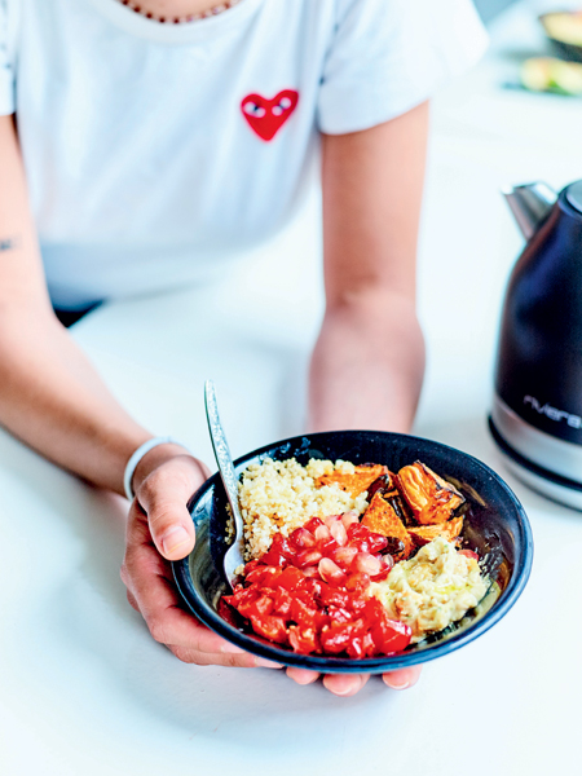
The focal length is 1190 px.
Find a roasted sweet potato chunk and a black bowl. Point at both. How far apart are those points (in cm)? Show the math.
Roasted sweet potato chunk: at (355, 479), depth ≈ 67.9 cm
Black bowl: at (395, 452), depth ≈ 68.5 cm
Difference in the image plane ≈ 2.8 cm
Depth difference = 68.5 - 67.9 = 0.6 cm
Straight-line distance = sqrt(difference in the image plane^2 + depth difference^2) = sqrt(2.8^2 + 0.6^2) = 2.9 cm
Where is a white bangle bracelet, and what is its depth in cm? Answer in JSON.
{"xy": [140, 457], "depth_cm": 73.2}
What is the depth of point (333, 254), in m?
0.867
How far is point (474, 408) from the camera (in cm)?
84.7
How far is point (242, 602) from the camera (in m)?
0.612
